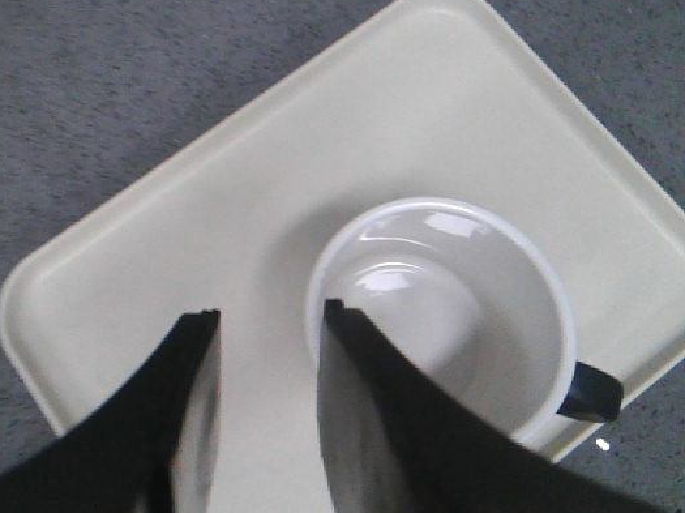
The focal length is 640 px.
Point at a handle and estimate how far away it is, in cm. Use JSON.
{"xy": [596, 394], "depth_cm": 23.4}
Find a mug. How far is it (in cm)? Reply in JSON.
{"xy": [457, 287], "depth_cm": 29.9}
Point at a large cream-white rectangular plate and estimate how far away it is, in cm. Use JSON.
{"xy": [431, 101], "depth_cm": 34.5}
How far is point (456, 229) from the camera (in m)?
0.26
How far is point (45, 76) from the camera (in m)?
0.36
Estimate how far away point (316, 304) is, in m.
0.24
